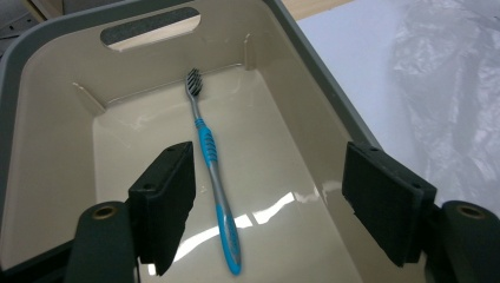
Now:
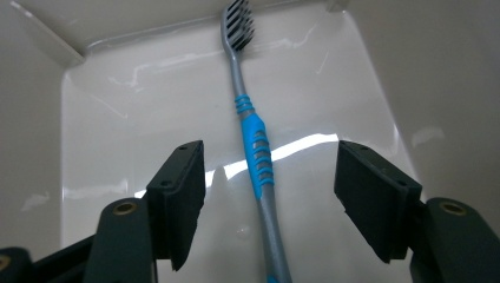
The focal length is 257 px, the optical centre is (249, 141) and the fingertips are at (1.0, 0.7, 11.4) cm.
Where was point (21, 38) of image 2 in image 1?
[75, 100]
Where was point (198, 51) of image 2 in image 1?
[173, 99]
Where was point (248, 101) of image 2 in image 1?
[201, 121]
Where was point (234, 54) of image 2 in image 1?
[193, 98]
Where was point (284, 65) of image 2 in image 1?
[223, 101]
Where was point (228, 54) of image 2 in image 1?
[189, 98]
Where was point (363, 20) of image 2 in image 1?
[266, 73]
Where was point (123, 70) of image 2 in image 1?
[128, 115]
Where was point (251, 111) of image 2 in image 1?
[203, 125]
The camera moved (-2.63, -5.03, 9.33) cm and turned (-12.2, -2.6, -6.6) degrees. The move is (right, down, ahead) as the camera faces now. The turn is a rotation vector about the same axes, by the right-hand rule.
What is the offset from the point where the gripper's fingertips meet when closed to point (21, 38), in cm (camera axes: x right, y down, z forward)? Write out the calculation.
In image 1: (75, 100)
Lens distortion: small
Corrected for the turn = (75, 100) rotated by (12.2, 2.6, 6.6) degrees = (90, 23)
Disparity in x = 90 - 21 = 69 px
Pixels from centre = 90 - 249 = -159 px
Depth = (focal length · move right - pixels from centre · move ahead) / disparity = (257 · (-2.63) - (-159) · 9.33) / 69 = (-675.91 - (-1483.47)) / 69 = 807.56 / 69 = 11.7 cm
Right of the camera ≈ -10.5 cm
Down from the camera ≈ -4.8 cm
Offset = (right, down, depth) - fingertips = (-10.5, -4.8, 11.7) - (1.0, 0.7, 11.4) = (-11.5, -5.5, 0.3) cm
Would the fingertips close on that exact spot? no
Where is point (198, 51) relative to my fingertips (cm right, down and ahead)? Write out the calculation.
In image 1: (173, 99)
Lens distortion: small
Corrected for the turn = (173, 99) rotated by (12.2, 2.6, 6.6) degrees = (190, 32)
Disparity in y = 32 - 51 = -19 px
Pixels from centre = 32 - 141 = -109 px
Depth = (focal length · move down - pixels from centre · move ahead) / disparity = (257 · (-5.03) - (-109) · 9.33) / (-19) = (-1292.71 - (-1016.97)) / (-19) = -275.74 / (-19) = 14.5 cm
Right of the camera = (x - centre x) · depth / focal length = (198 - 249) · 14.5 / 257 = -2.9 cm
Down from the camera = (y - centre y) · depth / focal length = (51 - 141) · 14.5 / 257 = -5.1 cm
Offset = (right, down, depth) - fingertips = (-2.9, -5.1, 14.5) - (1.0, 0.7, 11.4) = (-3.9, -5.8, 3.1) cm
Would the fingertips close on that exact spot? no
